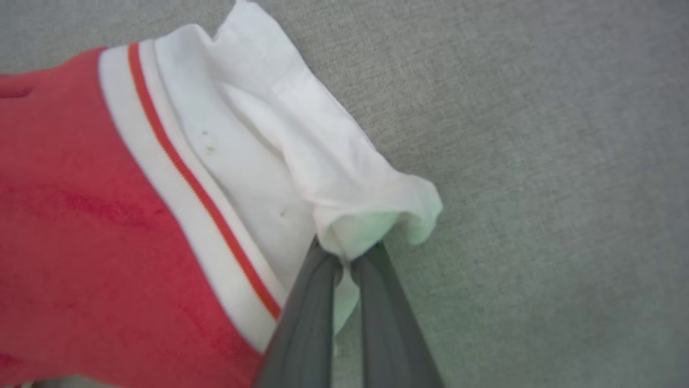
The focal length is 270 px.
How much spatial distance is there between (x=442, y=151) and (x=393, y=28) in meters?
0.058

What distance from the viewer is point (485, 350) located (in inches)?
3.95

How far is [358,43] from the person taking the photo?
0.113 m

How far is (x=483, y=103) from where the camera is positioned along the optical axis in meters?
0.106

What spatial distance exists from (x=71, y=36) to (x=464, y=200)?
0.217 meters

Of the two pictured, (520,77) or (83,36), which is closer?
(520,77)

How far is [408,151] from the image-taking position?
10.6cm

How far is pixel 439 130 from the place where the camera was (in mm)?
106

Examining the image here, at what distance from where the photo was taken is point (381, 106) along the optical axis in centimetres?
10.9

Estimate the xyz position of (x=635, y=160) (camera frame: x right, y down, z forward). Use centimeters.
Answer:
(11.2, -1.1, 9.5)

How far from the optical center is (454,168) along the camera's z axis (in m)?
0.108

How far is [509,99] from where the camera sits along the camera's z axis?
0.361ft

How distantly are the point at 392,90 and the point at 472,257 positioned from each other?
76 millimetres

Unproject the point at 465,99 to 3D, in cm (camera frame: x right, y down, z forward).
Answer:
(5.0, -3.7, 10.6)

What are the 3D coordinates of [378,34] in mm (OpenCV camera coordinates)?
(15, -67, 112)

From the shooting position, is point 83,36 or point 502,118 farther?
point 83,36

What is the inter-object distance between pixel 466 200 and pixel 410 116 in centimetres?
4.2

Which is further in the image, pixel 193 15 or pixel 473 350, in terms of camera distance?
pixel 193 15

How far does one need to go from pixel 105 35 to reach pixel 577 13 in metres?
0.223

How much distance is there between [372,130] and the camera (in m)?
0.108
